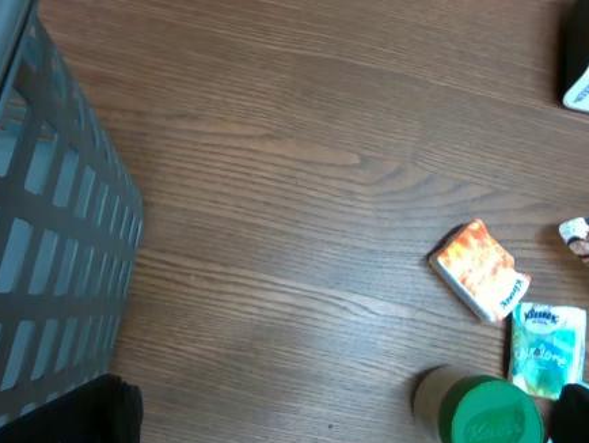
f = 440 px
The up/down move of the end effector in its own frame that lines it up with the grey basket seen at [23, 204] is 17 millimeters up.
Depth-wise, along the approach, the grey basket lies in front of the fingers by 74 millimeters.
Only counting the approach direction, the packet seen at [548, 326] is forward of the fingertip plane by 221 millimeters.
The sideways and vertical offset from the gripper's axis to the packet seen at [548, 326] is 169 millimeters right and 144 millimeters down.
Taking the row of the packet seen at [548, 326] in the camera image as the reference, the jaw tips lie below it.
